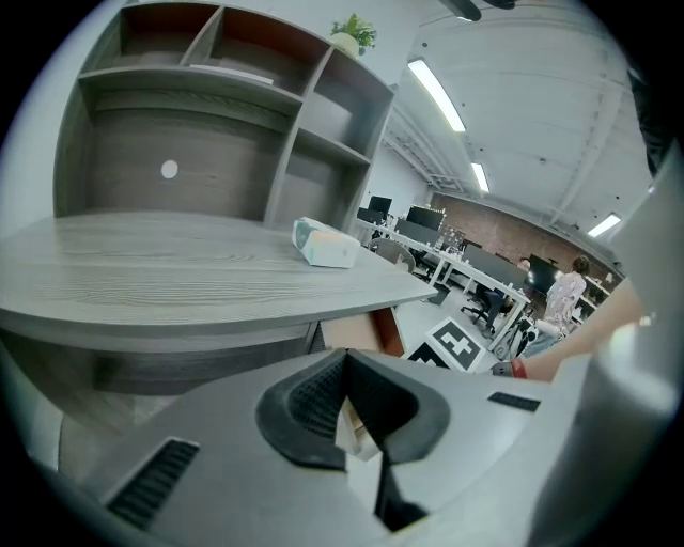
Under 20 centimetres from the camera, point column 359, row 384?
Yep.
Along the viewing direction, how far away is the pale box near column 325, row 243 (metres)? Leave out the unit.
0.242
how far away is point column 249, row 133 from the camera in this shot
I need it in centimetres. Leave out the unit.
32.2
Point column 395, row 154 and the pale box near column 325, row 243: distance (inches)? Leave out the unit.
176.8
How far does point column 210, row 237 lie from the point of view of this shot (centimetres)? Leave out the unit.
22.1
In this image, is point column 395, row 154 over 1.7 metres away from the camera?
Yep.
